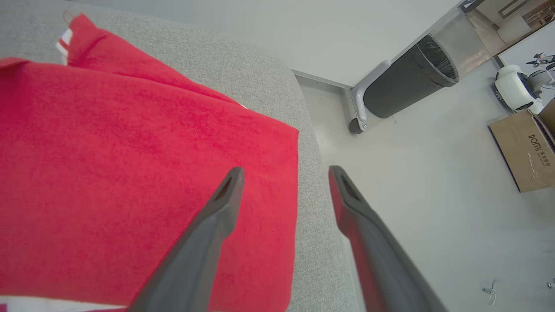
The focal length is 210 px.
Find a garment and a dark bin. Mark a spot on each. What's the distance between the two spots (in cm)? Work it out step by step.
Garment: pixel (126, 140), depth ≈ 13.2 cm
Dark bin: pixel (422, 72), depth ≈ 77.6 cm
Gap in the image plane ≈ 70.3 cm
Depth gap = 77.6 - 13.2 = 64.4 cm
Distance = sqrt(gap in the image plane^2 + depth gap^2) = sqrt(70.3^2 + 64.4^2) = 95.3 cm
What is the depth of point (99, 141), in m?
0.126
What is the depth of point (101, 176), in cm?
12.3
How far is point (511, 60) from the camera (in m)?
2.430
